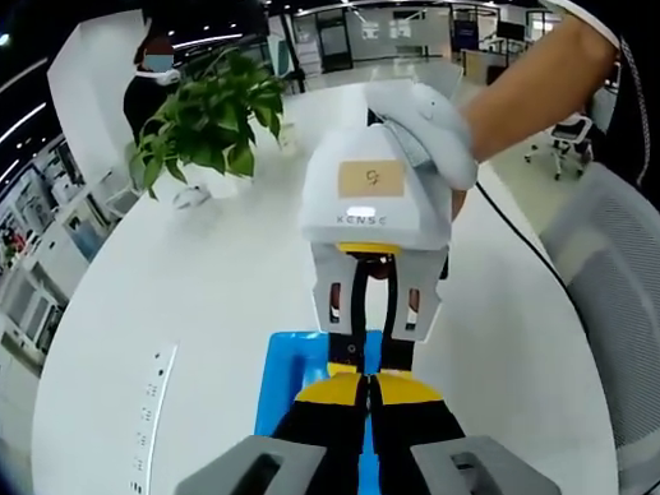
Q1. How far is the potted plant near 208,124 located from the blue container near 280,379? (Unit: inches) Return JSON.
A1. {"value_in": 18.8}

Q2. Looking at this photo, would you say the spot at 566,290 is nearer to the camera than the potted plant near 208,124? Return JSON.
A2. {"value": true}

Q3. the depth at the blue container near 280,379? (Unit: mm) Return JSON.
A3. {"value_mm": 255}

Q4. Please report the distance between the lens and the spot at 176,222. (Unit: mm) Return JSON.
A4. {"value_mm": 625}

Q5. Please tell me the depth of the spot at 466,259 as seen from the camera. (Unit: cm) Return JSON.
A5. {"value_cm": 34.7}

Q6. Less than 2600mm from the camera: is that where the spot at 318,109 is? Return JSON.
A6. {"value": true}

